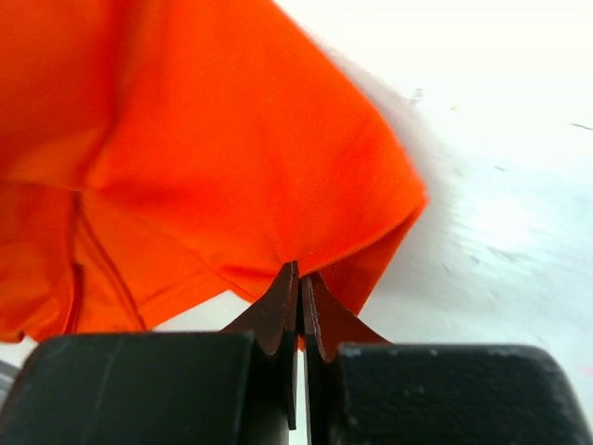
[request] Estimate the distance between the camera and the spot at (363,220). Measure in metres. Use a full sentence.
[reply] The spot at (363,220) is at a depth of 0.153 meters.
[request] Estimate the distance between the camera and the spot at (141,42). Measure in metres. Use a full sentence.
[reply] The spot at (141,42) is at a depth of 0.164 meters.
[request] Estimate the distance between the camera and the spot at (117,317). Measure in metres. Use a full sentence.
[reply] The spot at (117,317) is at a depth of 0.232 meters.
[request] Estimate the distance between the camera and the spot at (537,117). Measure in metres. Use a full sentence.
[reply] The spot at (537,117) is at a depth of 0.146 meters.
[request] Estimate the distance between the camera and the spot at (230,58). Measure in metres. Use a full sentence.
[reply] The spot at (230,58) is at a depth of 0.157 meters.
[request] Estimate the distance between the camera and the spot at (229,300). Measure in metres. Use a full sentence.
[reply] The spot at (229,300) is at a depth of 0.210 meters.
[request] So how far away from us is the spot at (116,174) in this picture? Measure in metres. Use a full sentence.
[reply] The camera depth at the spot at (116,174) is 0.190 meters.
